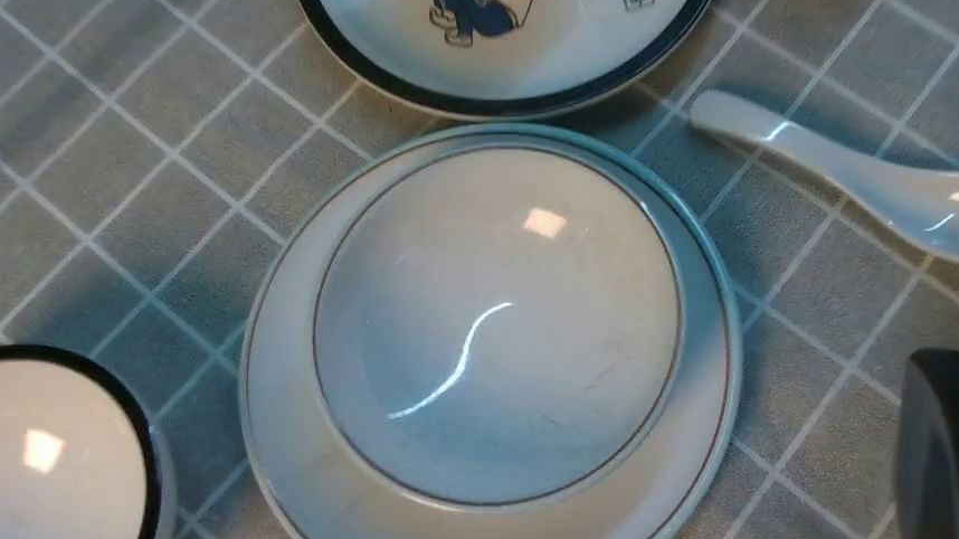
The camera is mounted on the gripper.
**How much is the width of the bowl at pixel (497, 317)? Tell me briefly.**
Just about 12.5 cm.

